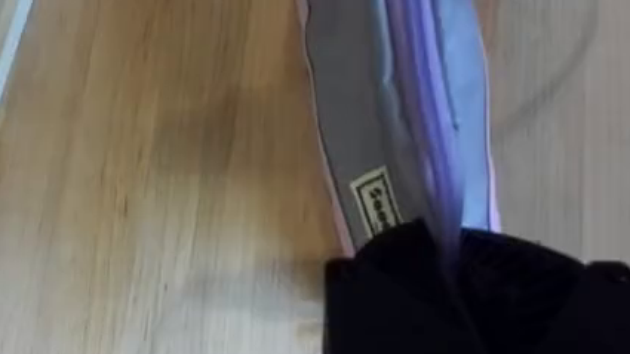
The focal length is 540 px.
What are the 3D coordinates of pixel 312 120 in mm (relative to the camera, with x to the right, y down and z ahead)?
(-2, -30, 296)

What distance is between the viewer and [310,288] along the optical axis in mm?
275

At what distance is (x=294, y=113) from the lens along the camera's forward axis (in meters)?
0.299

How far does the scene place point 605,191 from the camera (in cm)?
27.2

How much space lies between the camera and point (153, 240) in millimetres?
289

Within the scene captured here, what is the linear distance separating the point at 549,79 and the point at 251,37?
0.537 ft

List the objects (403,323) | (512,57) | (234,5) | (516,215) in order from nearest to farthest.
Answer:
(403,323) → (516,215) → (512,57) → (234,5)

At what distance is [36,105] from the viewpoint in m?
0.316

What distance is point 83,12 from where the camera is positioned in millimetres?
327

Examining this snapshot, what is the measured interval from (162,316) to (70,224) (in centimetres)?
7.4

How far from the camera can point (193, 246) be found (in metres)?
0.286

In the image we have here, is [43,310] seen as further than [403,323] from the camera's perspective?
Yes

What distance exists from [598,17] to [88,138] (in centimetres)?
28.7

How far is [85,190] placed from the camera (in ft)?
0.985

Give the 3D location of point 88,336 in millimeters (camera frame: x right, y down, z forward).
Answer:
(-120, 84, 280)

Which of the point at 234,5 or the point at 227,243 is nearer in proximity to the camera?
the point at 227,243

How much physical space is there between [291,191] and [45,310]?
14.7cm

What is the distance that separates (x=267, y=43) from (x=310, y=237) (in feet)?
0.373

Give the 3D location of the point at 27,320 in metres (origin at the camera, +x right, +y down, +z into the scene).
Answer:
(-0.155, 0.077, 0.286)

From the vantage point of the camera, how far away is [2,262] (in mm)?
295

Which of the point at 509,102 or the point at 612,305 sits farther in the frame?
the point at 509,102

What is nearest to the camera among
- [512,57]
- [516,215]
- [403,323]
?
[403,323]
